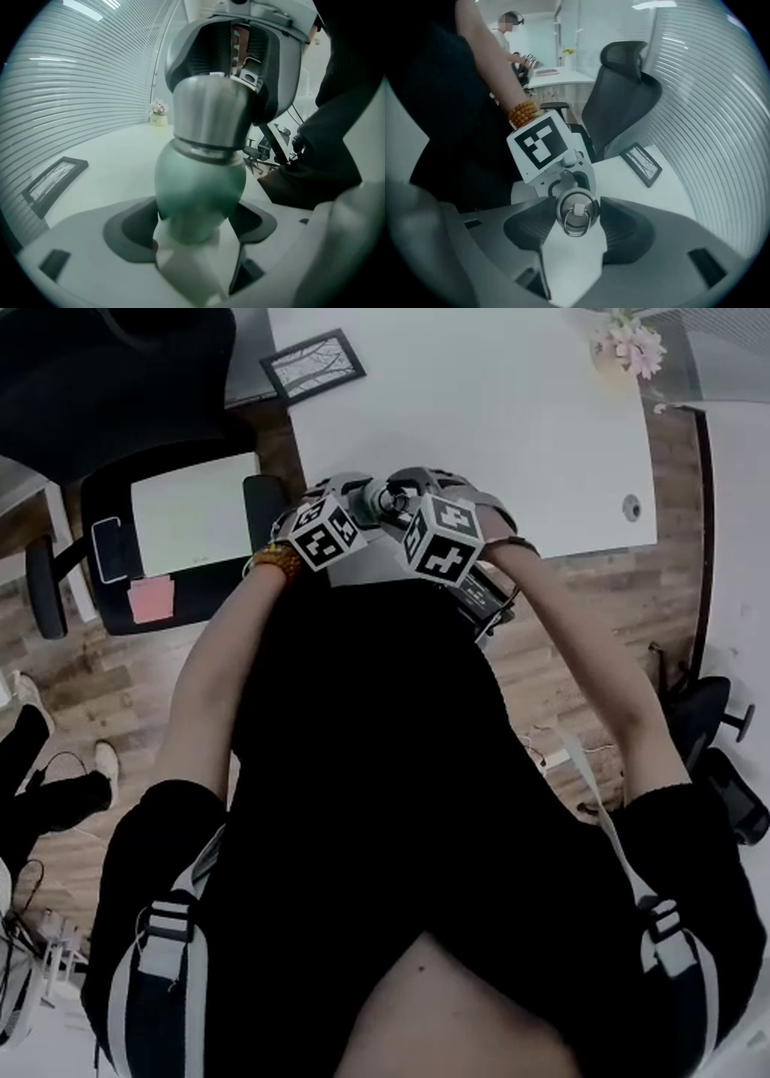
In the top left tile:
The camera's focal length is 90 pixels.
**Question:** depth from camera for the travel cup at pixel [201, 186]
**Answer:** About 5.1 centimeters.

**Question:** Estimate, in the real 3D scene, the distance from the travel cup at pixel [201, 186] to the silver lid at pixel [210, 114].
**Answer:** About 4.4 centimeters.

**Question:** How far does the point at [240, 142] lie from the point of view of this shot?
**Answer:** About 6.3 centimeters.

**Question:** Nearer to camera: the point at [153, 211], or the point at [159, 120]?
**Answer:** The point at [153, 211].

**Question:** Can you tell if the point at [144, 105] is closer to the camera than the silver lid at pixel [210, 114]?
**Answer:** No.

**Question:** Of the two, the point at [224, 169] and the point at [123, 160], which one is farther back?
**Answer:** The point at [123, 160].

**Question:** I need the actual distance from the point at [153, 211] to the point at [159, 175], not the on-screen one.
**Answer:** About 5.3 centimeters.

